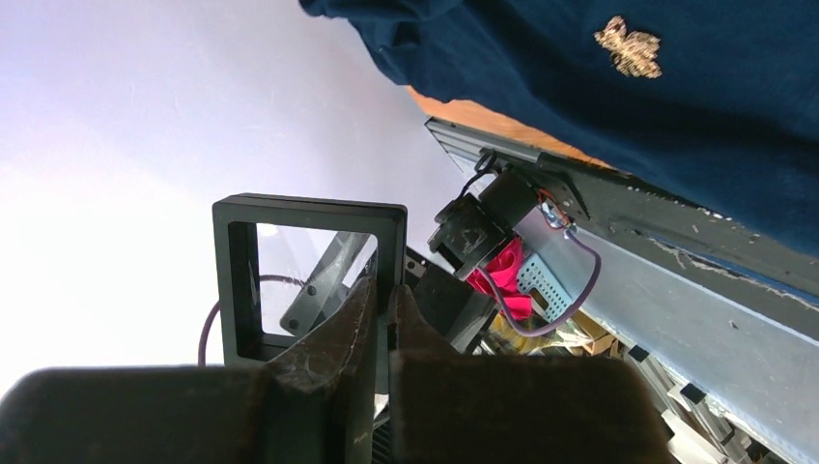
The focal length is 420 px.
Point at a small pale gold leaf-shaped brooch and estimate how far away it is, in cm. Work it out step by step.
Location: (633, 47)
Edge pixels: (597, 32), (659, 66)
Size in pixels = sqrt((659 - 597)^2 + (66 - 32)^2) = 71 px
Physical size: about 3.9 cm
Depth = focal length * physical size / size in pixels = 420 * 3.9 / 71 = 23.1 cm
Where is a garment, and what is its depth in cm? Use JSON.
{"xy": [706, 126], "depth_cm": 22.0}
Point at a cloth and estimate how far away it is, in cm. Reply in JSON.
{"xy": [504, 266], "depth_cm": 81.2}
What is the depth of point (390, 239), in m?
0.14
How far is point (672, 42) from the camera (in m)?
0.20
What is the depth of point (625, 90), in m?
0.26
